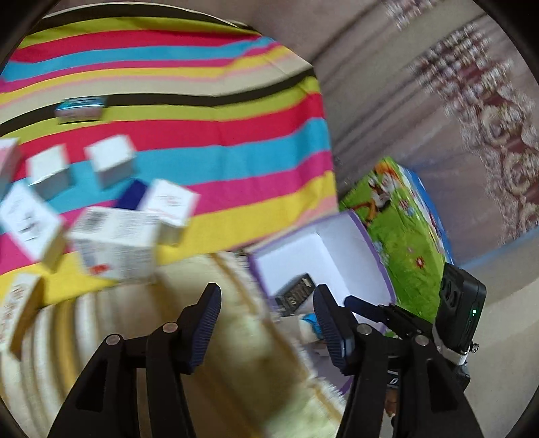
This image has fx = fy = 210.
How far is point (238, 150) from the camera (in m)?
0.300
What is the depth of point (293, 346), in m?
0.154
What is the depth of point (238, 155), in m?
0.296
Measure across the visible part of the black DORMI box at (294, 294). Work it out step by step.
Actual size ~ 4.4 cm
Endpoints: (284, 285), (303, 302)
Size in the image = sqrt((303 - 284)**2 + (302 - 285)**2) = 25 px
